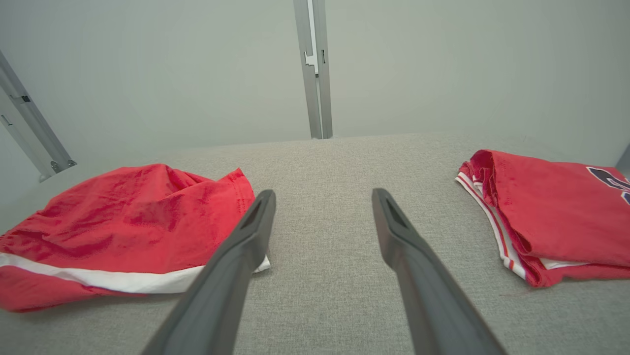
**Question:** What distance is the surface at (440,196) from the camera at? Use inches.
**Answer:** 12.3

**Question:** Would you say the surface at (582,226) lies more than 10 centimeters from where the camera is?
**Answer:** yes

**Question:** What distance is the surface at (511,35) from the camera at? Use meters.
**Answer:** 0.617

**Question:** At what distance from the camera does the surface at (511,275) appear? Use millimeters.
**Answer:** 221

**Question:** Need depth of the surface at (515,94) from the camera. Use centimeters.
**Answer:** 69.7

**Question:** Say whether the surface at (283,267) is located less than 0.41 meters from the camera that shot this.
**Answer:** yes

